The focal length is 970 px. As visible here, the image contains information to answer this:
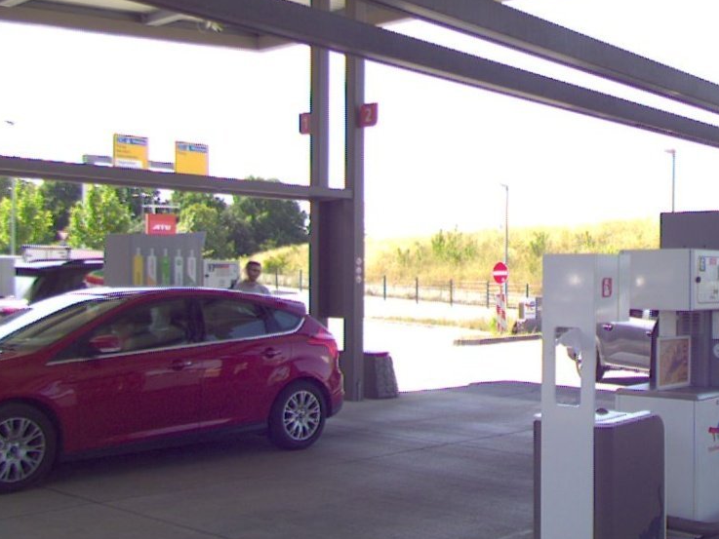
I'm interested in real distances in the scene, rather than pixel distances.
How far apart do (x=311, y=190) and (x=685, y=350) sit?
7.15 m

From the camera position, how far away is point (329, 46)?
4366mm

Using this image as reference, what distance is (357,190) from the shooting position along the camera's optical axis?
509 inches

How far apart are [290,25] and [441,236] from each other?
64584 millimetres

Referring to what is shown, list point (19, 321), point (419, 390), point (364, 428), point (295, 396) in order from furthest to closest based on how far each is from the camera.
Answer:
point (419, 390)
point (364, 428)
point (295, 396)
point (19, 321)

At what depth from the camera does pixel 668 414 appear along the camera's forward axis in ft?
18.5

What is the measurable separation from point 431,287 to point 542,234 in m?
9.91

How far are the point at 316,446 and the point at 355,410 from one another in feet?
8.47

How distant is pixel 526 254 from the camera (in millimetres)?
58047

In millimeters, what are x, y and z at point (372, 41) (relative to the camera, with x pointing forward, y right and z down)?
(4344, 68, -970)

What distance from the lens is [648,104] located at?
605 cm

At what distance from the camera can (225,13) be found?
3940 millimetres

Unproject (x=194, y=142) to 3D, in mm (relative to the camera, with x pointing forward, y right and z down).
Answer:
(63343, -9963, -7640)

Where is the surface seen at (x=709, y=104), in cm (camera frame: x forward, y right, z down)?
(542, 203, -93)

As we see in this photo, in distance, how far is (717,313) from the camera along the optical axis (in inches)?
234

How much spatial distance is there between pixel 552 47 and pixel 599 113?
5.50ft

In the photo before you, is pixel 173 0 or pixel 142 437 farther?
pixel 142 437

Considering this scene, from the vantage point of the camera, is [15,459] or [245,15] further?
[15,459]

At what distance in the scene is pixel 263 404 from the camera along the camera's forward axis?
351 inches

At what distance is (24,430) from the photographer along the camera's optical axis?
25.0 feet

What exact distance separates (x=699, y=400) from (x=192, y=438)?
4501mm

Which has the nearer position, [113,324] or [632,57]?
[632,57]

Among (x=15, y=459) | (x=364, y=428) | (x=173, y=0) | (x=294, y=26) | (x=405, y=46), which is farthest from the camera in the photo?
(x=364, y=428)
